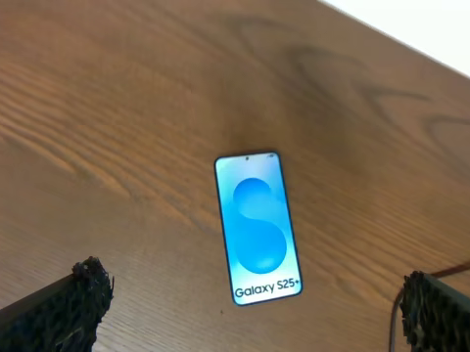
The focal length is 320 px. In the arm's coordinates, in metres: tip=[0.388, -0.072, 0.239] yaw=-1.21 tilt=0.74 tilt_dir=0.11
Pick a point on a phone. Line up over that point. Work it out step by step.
Phone: at (260, 248)
Going straight down, the gripper lands at: (202, 268)
Gap right in the image ≈ 0.059 m
Gap up in the image ≈ 0.020 m
Image right, in the arm's axes = (cos(yaw), sin(yaw)) = (cos(-1.21), sin(-1.21)) = (0.353, -0.936)
Image up, in the arm's axes = (-sin(yaw), cos(yaw)) = (0.936, 0.353)
Move = gap right * image right + gap up * image up = 0.059 * (0.353, -0.936) + 0.020 * (0.936, 0.353) = (0.040, -0.048) m
Goal = tip + move = (0.388, -0.072) + (0.040, -0.048) = (0.428, -0.120) m
Length of the move = sqrt(0.040^2 + (-0.048)^2) = 0.062 m
Lined up before the move (within 0.02 m)? 0.062 >= 0.02, so no
